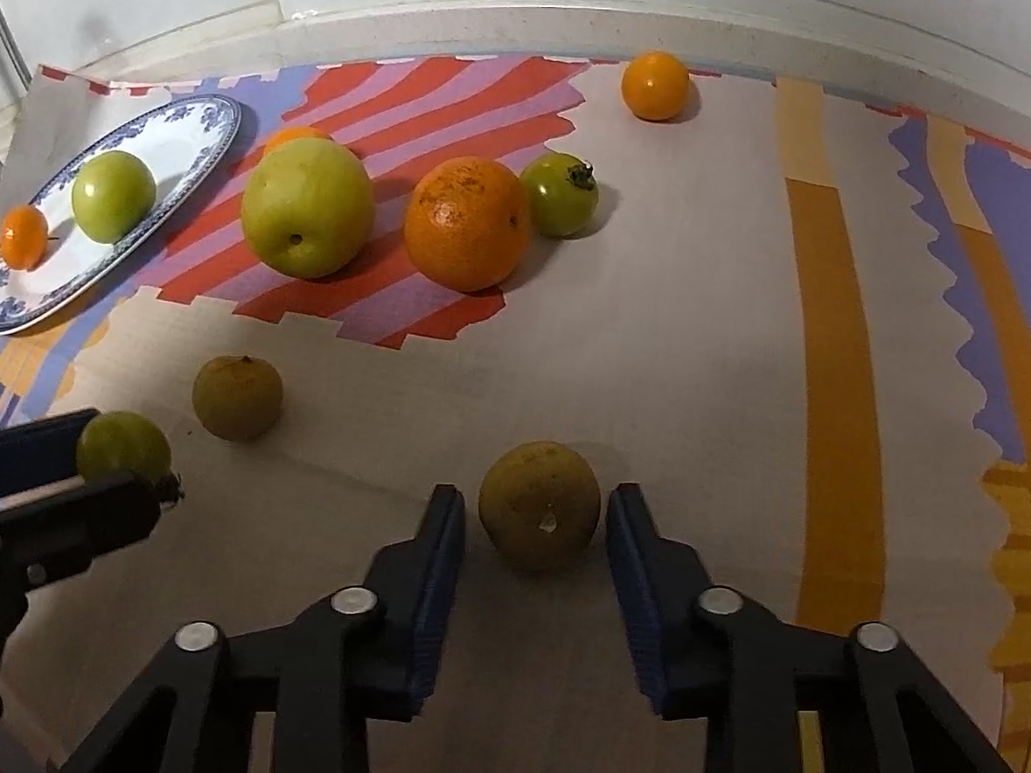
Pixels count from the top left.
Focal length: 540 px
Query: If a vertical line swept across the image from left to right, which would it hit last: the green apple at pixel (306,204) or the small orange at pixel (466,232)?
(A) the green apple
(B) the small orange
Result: B
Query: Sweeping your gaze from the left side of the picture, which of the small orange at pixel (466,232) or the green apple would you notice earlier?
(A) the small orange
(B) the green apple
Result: B
